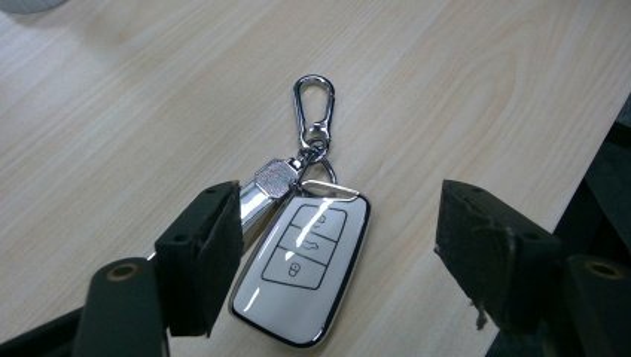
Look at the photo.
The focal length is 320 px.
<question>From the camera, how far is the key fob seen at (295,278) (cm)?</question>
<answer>Its depth is about 12.8 cm.</answer>
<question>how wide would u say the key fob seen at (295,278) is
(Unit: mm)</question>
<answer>Maybe 39 mm.</answer>
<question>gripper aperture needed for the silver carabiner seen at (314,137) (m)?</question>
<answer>Around 0.017 m, I'd say.</answer>
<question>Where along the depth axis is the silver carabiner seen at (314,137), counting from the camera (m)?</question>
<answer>I'd say 0.163 m.</answer>
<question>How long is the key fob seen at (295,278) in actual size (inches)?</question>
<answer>Maybe 2.7 in.</answer>
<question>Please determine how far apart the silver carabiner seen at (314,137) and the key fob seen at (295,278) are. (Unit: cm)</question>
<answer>Looks like 7.0 cm.</answer>
